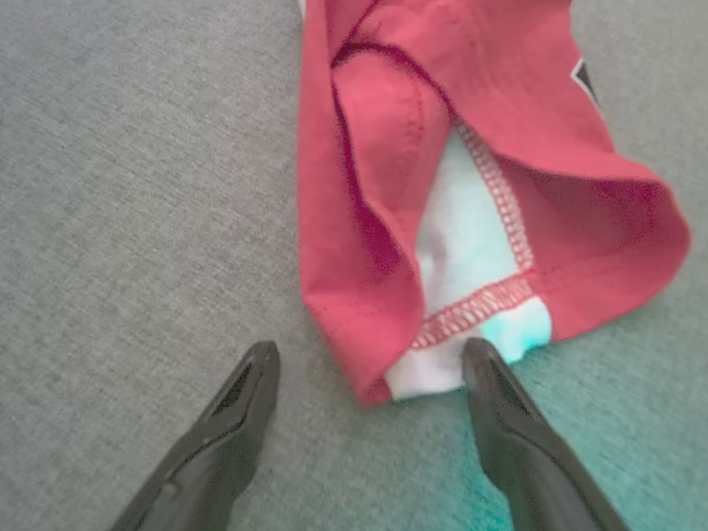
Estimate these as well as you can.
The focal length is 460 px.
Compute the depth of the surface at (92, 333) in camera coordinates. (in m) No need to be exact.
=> 0.10 meters.
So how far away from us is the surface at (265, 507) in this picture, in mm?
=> 86 millimeters.
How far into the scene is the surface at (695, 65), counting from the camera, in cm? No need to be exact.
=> 19 centimeters.
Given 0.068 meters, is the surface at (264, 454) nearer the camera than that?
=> No.
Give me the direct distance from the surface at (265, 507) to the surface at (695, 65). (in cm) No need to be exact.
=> 23 centimeters.
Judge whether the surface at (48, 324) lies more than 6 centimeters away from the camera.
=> Yes.
